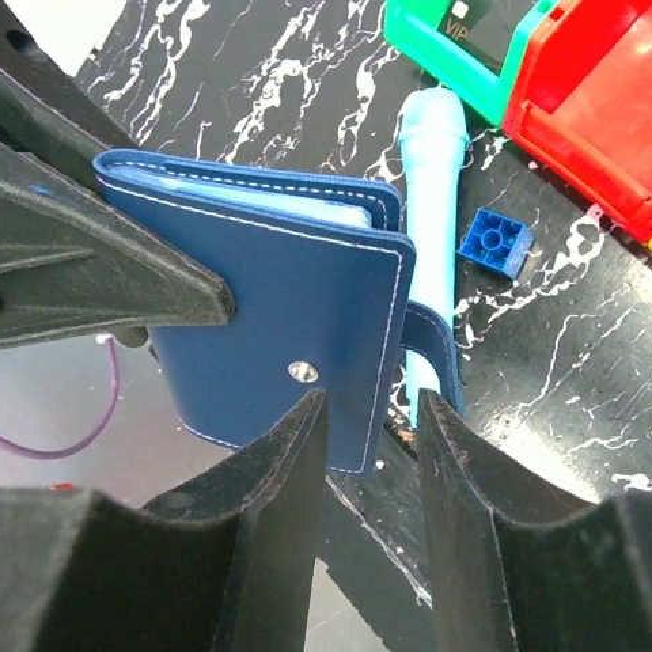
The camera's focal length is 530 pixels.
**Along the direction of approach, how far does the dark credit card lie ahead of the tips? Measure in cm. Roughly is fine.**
33 centimetres

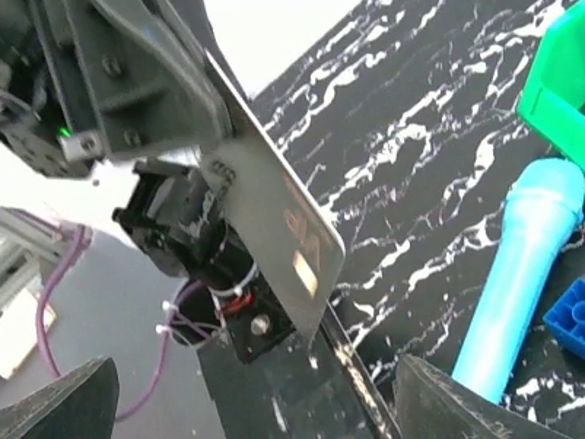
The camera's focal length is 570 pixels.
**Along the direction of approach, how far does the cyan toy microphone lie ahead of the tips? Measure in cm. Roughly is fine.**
19 centimetres

